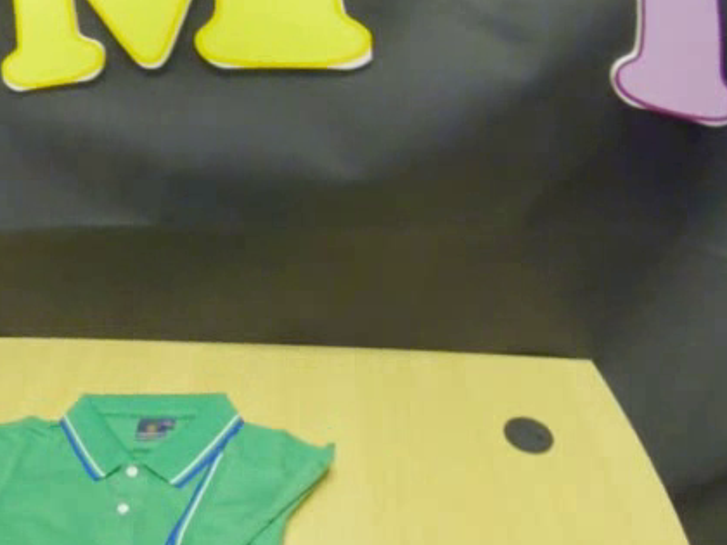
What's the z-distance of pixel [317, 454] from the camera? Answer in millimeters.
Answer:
451 millimeters
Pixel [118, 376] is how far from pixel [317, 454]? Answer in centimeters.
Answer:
25.5 centimeters
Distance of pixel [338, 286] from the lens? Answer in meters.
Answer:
0.586 meters
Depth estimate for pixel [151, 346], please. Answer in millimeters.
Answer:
609 millimeters
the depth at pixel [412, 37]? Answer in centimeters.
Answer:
45.4 centimeters
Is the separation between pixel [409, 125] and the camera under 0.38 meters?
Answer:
no
